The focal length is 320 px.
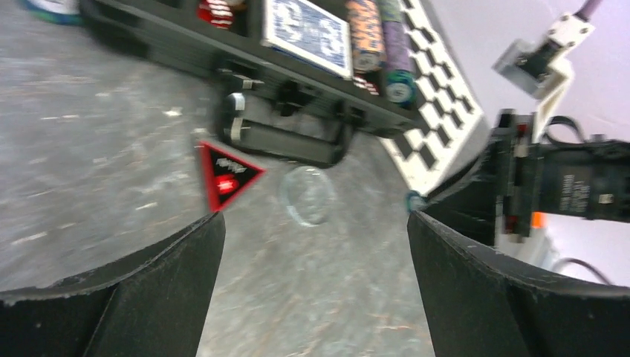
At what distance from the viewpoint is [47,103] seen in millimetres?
201

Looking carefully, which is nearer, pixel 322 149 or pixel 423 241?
pixel 423 241

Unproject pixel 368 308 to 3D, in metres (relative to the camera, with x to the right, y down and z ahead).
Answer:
(0.048, 0.127, 0.316)

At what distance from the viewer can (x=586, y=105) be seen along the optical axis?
1.854 ft

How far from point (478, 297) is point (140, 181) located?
21.8 cm

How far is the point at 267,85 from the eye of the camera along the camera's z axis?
0.912 feet

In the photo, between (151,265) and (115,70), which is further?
(115,70)

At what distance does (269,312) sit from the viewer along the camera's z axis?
9.90 inches

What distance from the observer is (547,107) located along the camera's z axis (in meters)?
0.229

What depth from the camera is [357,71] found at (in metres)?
0.356

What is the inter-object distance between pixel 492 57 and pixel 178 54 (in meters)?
0.619

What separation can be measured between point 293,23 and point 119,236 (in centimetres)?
21.5

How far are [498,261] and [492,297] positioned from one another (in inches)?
0.57

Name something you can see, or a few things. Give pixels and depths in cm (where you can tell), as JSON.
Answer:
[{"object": "case handle", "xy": [287, 138], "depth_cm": 28.4}, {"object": "red triangular marker", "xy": [225, 175], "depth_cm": 25.5}, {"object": "clear disc", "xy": [307, 194]}]

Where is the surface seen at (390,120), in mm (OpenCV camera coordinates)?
(77, -65, 354)

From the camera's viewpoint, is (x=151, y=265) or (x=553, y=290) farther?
(x=151, y=265)

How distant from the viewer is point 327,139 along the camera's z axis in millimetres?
342

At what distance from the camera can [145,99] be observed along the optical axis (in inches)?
9.43
